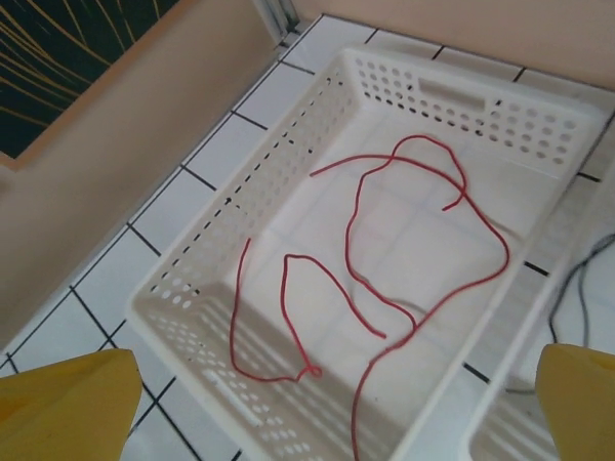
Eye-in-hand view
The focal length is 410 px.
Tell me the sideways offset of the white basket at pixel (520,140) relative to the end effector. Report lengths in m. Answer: The sideways correction needed to align the end effector with the white basket at pixel (520,140) is 0.168 m right.
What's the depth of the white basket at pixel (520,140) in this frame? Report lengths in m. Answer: Seen from the camera, the white basket at pixel (520,140) lies at a depth of 0.358 m.
